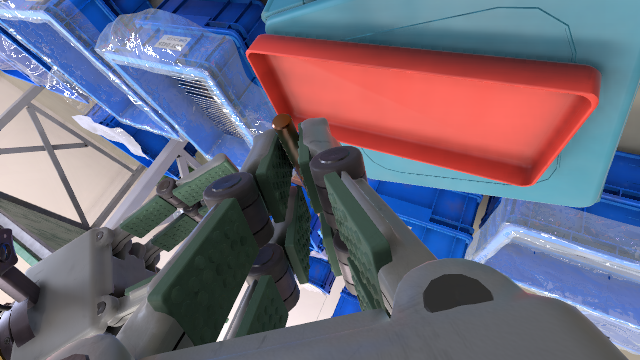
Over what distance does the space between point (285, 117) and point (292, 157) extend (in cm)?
2.1

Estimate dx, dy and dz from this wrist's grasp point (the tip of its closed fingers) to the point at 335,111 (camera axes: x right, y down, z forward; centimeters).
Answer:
(2.3, -7.7, 18.4)

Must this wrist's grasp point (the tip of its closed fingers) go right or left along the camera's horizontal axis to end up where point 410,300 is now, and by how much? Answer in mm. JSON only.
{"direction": "right", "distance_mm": 18}

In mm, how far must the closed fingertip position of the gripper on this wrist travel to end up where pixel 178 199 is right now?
137

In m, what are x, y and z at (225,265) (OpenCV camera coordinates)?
(-0.023, 0.021, 0.073)

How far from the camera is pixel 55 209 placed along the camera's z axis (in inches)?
115.17

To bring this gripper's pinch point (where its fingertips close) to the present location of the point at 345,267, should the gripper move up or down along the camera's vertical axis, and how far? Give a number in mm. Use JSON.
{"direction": "down", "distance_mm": 25}

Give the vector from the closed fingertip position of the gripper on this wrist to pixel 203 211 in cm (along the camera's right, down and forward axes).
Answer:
(-8.7, 2.1, 10.9)

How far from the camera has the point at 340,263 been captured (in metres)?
0.101

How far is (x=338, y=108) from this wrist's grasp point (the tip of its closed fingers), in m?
0.195

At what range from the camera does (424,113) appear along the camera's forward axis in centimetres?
25.8

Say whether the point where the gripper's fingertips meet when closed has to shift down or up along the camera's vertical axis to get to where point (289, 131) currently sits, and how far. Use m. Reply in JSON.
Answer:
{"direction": "up", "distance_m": 0.023}

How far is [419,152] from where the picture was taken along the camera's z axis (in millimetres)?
288

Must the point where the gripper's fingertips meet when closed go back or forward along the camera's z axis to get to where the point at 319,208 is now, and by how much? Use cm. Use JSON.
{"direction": "back", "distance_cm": 3.0}

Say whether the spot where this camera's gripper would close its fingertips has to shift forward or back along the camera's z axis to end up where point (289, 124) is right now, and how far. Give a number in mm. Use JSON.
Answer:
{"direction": "back", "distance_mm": 18}

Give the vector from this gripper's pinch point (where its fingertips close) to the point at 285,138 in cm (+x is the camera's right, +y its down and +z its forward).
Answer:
(-0.7, -2.1, -1.3)

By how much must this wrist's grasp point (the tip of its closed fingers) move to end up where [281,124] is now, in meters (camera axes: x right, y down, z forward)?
(-0.008, -0.025, -0.018)

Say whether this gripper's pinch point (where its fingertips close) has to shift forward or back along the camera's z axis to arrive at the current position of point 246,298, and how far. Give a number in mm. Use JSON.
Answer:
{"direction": "back", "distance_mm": 39}
